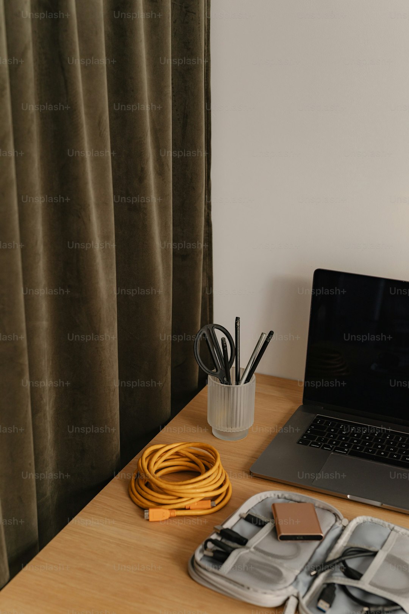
The scissors at (214, 350) has a depth from the camera of 121 cm.
The span of the yellow coiled cable at (184, 491) from edge to edge is 13 cm.
The span of the scissors at (214, 350) from edge to edge is 6 cm.
To fit around the brown external hard drive at (296, 522), the fingers should spread 7 cm.
Width-wise, the pencil cup at (230, 408) comes in at 7 cm.
